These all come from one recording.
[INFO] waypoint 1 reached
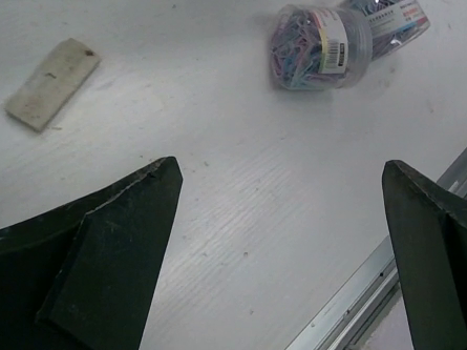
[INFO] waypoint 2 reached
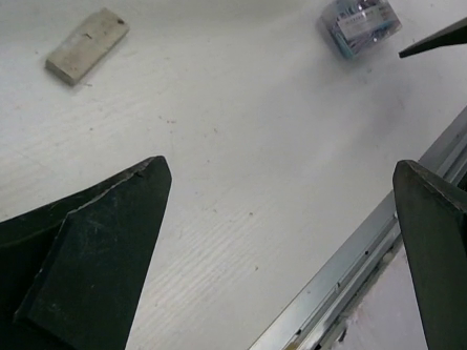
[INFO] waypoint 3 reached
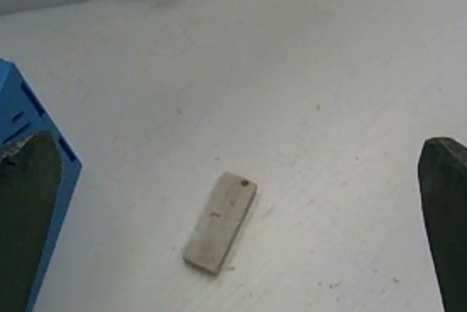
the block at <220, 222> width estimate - 24mm
